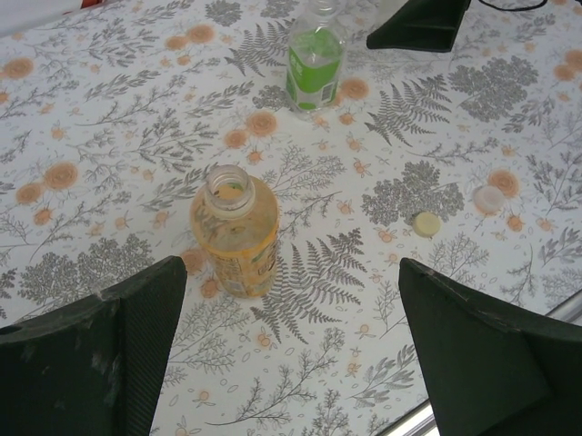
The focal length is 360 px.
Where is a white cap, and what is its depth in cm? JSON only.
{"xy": [488, 198], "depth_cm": 43.1}
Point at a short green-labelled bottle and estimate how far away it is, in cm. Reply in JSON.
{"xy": [316, 64], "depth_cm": 39.5}
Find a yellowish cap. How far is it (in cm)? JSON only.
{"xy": [426, 223], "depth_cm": 42.1}
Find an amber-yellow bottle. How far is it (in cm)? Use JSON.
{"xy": [234, 232], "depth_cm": 22.8}
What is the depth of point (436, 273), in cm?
11.8
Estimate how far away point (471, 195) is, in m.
0.449
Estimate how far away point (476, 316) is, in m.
0.084
